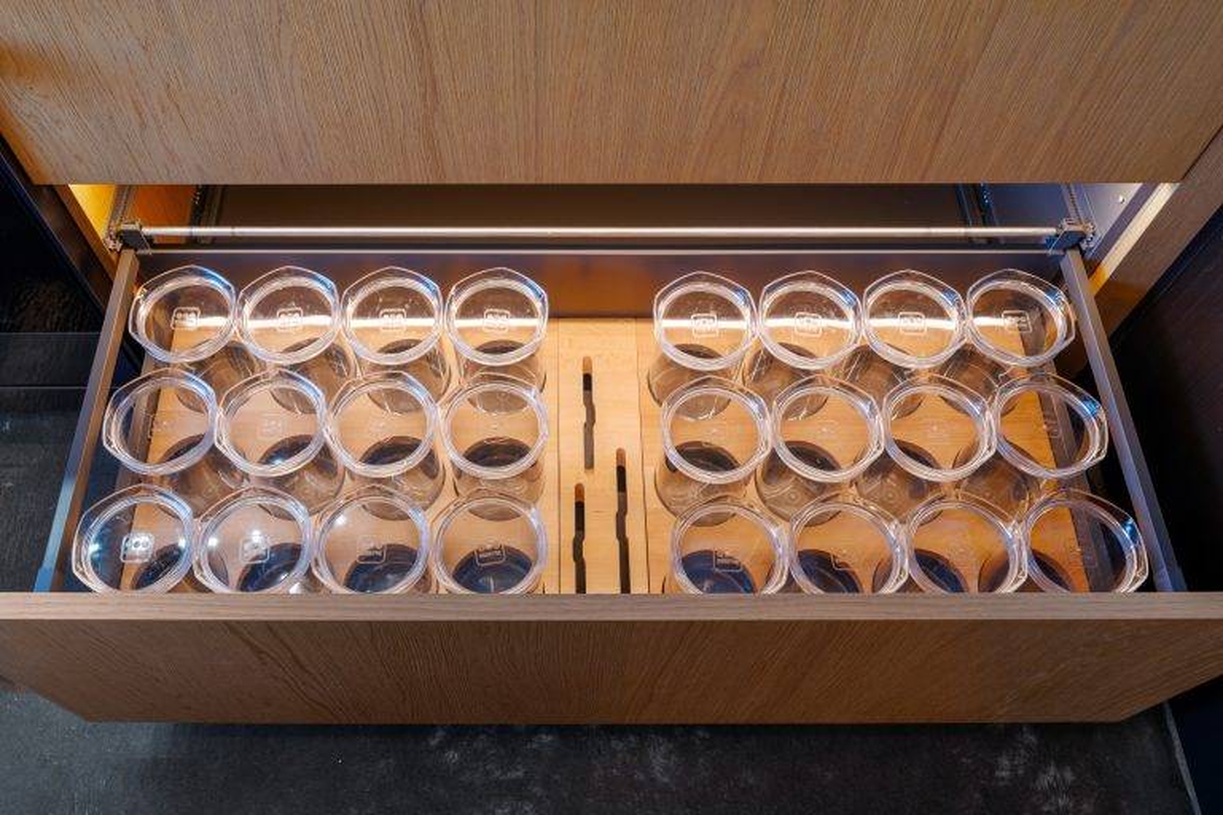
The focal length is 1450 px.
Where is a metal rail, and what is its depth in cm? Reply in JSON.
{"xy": [597, 231], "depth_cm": 129.6}
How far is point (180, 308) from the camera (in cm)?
129.6
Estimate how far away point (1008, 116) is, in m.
1.165
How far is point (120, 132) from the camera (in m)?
1.162
